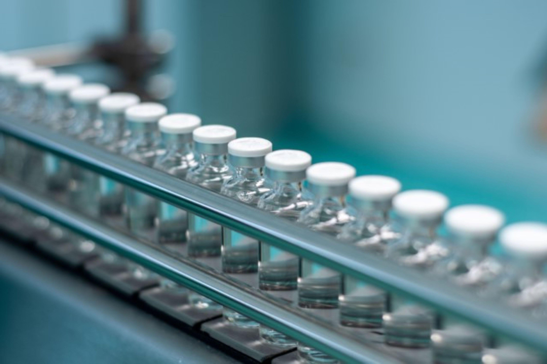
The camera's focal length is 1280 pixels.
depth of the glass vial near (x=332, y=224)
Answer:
About 360 millimeters.
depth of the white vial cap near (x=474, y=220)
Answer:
About 317 millimeters.
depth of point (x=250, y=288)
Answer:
About 370 millimeters.
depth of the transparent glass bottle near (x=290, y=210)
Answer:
About 372 millimeters.
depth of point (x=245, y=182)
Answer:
About 385 millimeters.
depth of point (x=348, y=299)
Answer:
About 353 millimeters.
